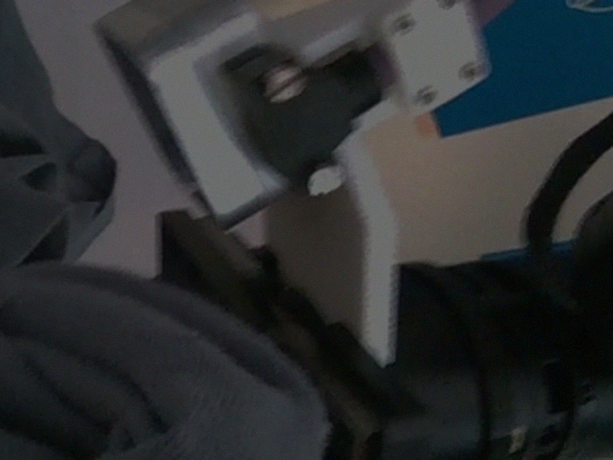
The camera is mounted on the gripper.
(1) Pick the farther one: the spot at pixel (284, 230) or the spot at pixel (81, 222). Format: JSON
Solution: {"answer": "spot at pixel (81, 222)"}
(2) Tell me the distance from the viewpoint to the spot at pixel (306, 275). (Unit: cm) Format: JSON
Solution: {"answer_cm": 17.2}
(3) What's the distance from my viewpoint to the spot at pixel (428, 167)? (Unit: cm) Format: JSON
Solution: {"answer_cm": 71.3}
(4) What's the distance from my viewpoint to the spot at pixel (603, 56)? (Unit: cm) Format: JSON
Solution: {"answer_cm": 62.3}
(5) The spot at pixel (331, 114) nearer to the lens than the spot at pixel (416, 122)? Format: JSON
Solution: {"answer": true}
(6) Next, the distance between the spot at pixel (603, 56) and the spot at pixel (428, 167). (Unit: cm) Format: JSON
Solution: {"answer_cm": 16.6}
